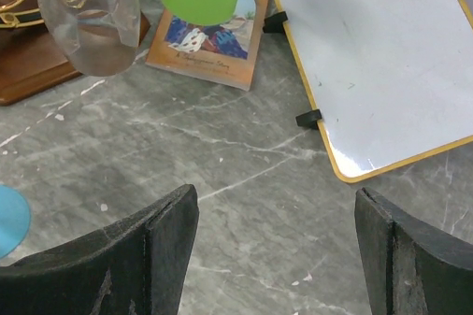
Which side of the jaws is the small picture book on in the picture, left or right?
left
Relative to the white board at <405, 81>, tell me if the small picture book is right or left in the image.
left
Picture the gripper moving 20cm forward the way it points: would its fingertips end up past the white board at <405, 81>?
no
